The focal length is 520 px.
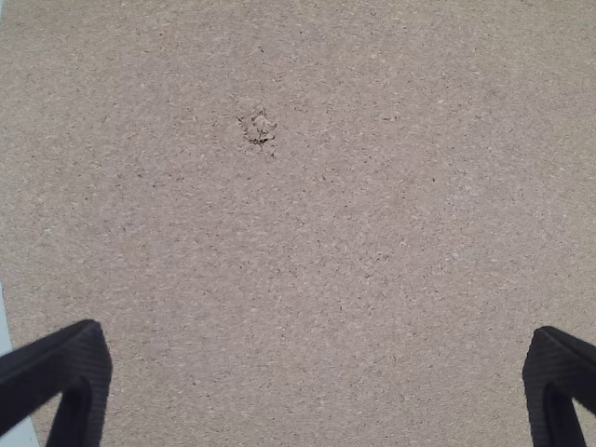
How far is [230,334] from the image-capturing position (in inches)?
7.74

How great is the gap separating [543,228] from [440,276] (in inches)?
2.18

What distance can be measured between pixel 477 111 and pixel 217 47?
0.362ft

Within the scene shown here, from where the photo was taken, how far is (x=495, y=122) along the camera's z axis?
206mm

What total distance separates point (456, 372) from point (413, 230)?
6.7 cm

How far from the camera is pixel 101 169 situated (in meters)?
0.183

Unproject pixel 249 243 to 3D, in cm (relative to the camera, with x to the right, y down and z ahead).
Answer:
(-2.7, 0.4, 19.5)

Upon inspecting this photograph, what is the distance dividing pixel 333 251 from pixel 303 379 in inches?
2.12

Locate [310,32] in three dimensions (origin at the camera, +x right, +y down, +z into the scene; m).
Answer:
(-0.004, -0.080, 0.191)

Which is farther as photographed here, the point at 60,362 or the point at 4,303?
the point at 4,303

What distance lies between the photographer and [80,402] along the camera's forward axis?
0.272ft

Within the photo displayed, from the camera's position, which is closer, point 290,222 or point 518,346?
point 290,222

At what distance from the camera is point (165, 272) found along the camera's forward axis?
19.0cm

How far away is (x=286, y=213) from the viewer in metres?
0.196

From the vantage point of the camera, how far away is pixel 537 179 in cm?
21.1

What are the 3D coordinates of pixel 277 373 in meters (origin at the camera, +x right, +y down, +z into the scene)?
(-0.017, 0.057, 0.201)

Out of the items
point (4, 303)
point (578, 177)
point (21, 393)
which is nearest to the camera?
point (21, 393)

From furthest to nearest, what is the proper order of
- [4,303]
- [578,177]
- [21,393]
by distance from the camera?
1. [578,177]
2. [4,303]
3. [21,393]

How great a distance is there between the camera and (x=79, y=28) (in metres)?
0.176

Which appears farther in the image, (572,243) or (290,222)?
(572,243)

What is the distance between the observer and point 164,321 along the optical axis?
0.629ft

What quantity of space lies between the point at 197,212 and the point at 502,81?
0.461ft

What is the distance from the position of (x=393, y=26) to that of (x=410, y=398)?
15.8 cm
